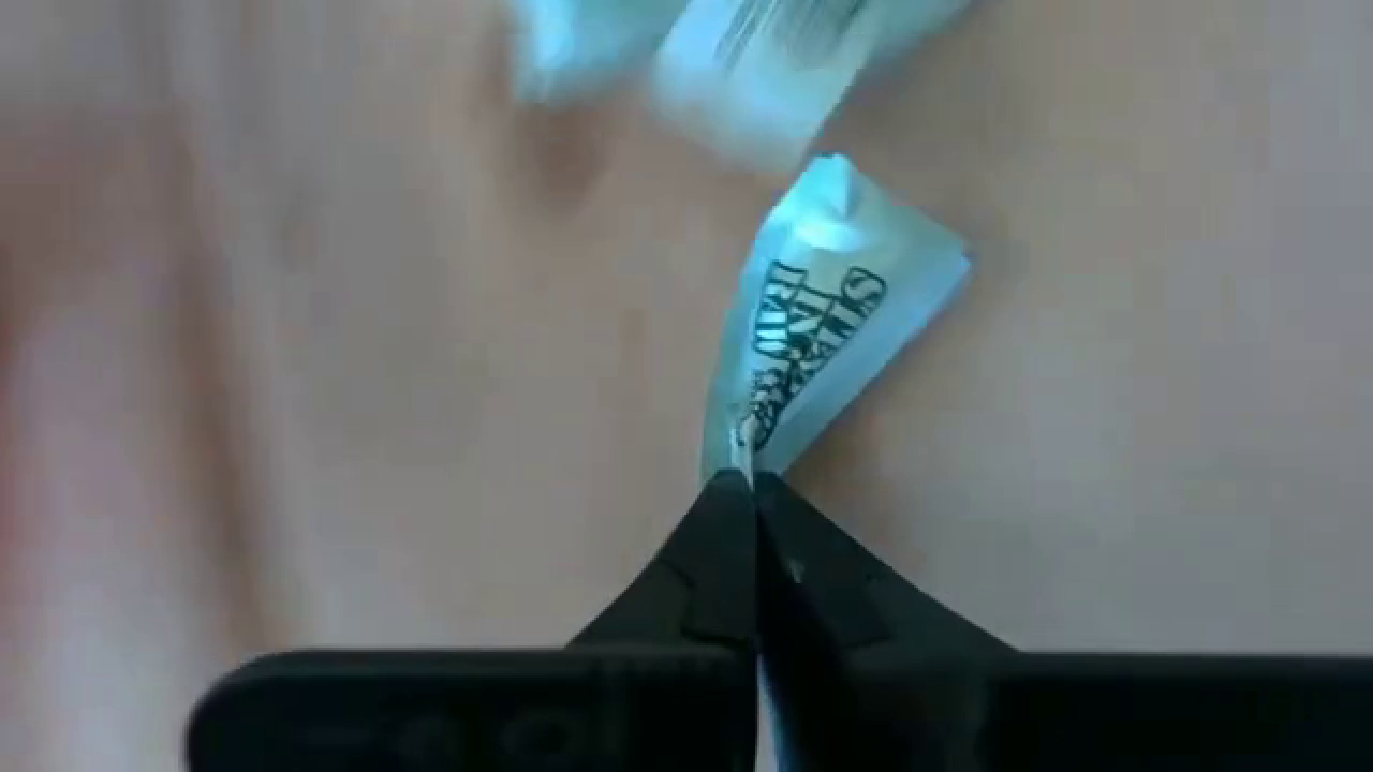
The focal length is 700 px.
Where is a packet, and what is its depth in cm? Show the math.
Pixel: (854, 269)
Opposite edges: (701, 448), (901, 207)
Size in pixels = √((901 − 701)² + (448 − 207)²) = 313 px
True size ≈ 4.7 cm
Depth = focal length × true size ÷ size in pixels = 700 × 4.7 ÷ 313 = 10.5 cm
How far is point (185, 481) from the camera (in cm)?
11.6
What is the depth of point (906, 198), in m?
0.110
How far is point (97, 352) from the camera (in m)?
0.120
